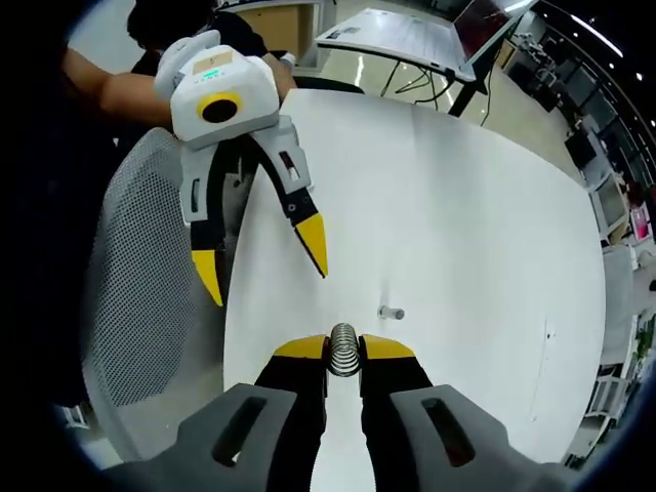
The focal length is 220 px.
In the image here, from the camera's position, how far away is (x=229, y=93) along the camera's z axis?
3.66 inches

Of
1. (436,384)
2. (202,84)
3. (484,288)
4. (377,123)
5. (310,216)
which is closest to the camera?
(202,84)

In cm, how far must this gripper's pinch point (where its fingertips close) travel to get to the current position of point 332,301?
13.0

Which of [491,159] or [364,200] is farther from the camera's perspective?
[491,159]

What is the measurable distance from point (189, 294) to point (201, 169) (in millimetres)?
171

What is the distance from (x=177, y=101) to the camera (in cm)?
8.1

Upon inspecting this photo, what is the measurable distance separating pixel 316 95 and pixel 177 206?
33.8cm

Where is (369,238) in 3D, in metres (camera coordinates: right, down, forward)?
(0.044, -0.008, 0.282)

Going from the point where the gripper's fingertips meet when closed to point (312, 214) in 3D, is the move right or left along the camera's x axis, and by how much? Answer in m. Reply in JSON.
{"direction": "left", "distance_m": 0.022}

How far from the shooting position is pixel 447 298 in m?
0.27

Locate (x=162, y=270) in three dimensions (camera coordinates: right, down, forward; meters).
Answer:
(-0.196, 0.029, 0.187)

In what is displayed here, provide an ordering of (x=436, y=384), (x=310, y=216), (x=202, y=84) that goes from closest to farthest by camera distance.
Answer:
(x=202, y=84)
(x=310, y=216)
(x=436, y=384)

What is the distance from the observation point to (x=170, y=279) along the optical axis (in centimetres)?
19.7

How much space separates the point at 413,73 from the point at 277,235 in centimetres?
229.1

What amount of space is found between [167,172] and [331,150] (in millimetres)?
240

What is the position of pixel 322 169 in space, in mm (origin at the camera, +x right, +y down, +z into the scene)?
(-20, -111, 309)

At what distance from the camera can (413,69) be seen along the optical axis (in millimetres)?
1607

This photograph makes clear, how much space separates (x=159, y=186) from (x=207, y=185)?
10.0 cm

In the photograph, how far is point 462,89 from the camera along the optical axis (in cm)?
38.4

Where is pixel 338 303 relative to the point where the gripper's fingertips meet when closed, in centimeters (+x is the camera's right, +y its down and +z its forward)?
(-0.1, 0.9, 13.0)

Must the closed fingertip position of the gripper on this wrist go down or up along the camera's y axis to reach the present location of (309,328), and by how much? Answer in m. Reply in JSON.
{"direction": "down", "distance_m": 0.038}

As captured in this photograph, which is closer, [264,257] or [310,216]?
[310,216]

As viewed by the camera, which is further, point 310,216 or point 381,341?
point 310,216

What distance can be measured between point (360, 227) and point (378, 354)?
21.2 centimetres

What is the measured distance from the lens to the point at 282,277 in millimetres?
260

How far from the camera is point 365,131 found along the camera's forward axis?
0.34m

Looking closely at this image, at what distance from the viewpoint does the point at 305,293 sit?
0.26 m
